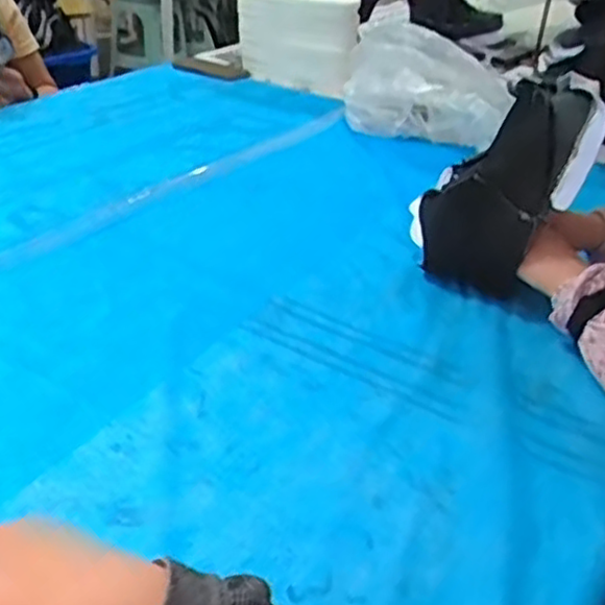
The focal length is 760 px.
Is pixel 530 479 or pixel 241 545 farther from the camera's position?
pixel 530 479

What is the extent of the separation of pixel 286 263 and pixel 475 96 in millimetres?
536

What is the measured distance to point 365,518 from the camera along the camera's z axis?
24.58 inches

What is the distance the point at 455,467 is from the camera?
2.246ft

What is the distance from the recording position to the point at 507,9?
190.9 cm

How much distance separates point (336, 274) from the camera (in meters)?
0.974

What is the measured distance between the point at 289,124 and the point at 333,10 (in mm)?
223

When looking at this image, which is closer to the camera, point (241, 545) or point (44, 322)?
point (241, 545)

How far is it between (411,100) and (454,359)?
0.655 m

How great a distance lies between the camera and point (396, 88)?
53.22 inches

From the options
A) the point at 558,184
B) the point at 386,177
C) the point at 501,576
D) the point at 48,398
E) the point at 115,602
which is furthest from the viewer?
the point at 386,177

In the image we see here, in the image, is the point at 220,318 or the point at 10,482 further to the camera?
the point at 220,318

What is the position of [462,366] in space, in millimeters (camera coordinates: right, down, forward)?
(175, 70, 832)

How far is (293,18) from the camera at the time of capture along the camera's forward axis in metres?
1.534

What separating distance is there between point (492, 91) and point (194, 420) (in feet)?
2.897

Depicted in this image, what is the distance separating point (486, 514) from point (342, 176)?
0.755 m

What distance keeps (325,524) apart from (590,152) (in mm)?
449

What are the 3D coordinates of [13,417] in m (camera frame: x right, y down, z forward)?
(-0.267, 0.106, 0.693)

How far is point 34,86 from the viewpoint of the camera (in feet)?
5.403

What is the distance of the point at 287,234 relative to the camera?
108.0cm

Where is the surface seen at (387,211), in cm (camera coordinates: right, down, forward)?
(13.1, -14.0, 117.0)

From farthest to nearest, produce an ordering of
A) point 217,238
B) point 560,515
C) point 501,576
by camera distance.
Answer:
point 217,238 > point 560,515 > point 501,576

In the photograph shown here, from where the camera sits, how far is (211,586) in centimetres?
32.9
